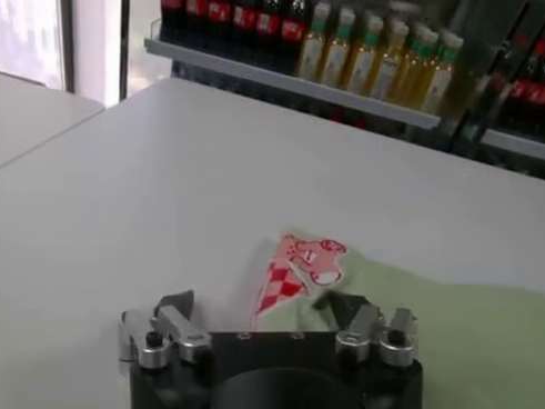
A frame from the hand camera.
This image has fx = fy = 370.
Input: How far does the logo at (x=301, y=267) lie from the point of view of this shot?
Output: 273 millimetres
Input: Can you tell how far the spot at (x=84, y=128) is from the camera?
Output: 394 millimetres
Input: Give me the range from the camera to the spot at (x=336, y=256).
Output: 297 millimetres
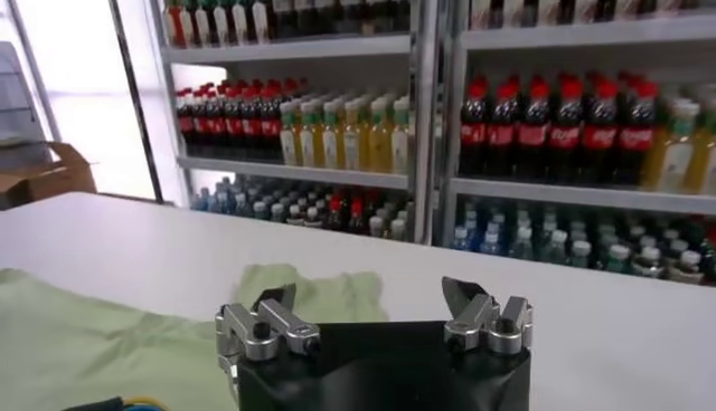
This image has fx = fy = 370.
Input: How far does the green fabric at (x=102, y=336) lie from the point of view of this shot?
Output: 362 millimetres
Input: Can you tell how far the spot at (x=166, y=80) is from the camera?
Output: 2043 millimetres
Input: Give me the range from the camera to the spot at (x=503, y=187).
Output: 938 millimetres
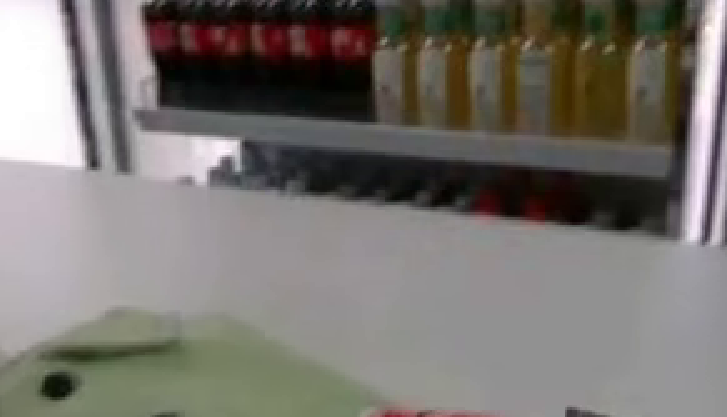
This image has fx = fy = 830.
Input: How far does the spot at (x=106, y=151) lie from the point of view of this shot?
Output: 2439 millimetres
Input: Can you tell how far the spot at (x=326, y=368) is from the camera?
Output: 403 millimetres
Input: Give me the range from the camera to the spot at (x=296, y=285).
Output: 515 millimetres
